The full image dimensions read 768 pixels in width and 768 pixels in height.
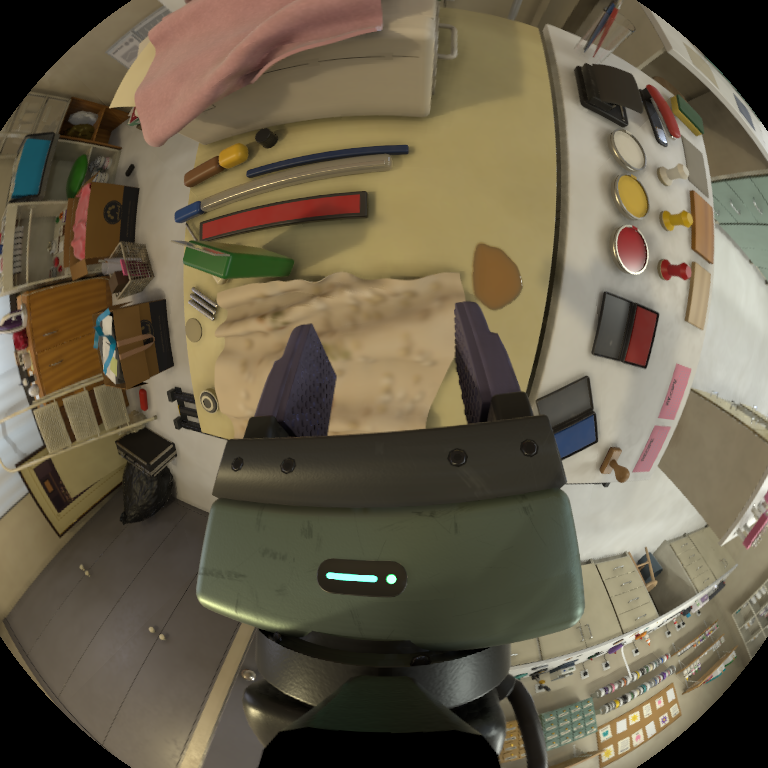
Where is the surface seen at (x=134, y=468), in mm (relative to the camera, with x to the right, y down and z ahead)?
(-1901, 644, 1433)

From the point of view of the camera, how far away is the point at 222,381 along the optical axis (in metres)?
0.435

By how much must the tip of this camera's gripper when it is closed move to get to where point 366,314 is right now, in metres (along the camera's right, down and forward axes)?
(-0.028, -0.082, 0.265)

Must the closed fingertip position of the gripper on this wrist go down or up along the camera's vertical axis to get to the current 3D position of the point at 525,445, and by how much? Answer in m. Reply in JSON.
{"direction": "down", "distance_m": 0.034}

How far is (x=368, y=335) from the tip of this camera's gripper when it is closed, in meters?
0.251

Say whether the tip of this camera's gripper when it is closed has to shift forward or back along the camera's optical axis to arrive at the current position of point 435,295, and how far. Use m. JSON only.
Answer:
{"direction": "forward", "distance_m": 0.244}

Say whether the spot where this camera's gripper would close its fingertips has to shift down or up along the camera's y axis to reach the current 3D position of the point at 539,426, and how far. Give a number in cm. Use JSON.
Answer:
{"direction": "down", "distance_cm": 3.0}

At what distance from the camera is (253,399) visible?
0.427 meters

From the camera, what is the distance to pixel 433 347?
1.217ft

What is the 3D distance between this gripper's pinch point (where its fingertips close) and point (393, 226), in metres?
0.299

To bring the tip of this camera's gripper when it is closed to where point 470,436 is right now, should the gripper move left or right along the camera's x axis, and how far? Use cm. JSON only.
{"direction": "right", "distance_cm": 1.9}

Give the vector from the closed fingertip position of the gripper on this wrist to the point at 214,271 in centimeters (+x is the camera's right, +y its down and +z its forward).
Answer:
(-17.8, -9.7, 10.4)

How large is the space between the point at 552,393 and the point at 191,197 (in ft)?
2.417

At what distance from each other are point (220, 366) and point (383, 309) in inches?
11.73

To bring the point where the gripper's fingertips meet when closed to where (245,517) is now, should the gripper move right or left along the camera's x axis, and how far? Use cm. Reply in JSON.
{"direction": "left", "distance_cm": 3.8}

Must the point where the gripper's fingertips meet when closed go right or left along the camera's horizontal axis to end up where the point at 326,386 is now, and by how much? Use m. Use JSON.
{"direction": "left", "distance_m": 0.030}

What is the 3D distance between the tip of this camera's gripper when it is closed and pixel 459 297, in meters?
0.270

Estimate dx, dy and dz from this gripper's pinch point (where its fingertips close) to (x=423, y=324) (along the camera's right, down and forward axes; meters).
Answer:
(0.051, -0.060, 0.231)

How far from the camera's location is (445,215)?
0.334m

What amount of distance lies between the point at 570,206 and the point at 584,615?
2415mm
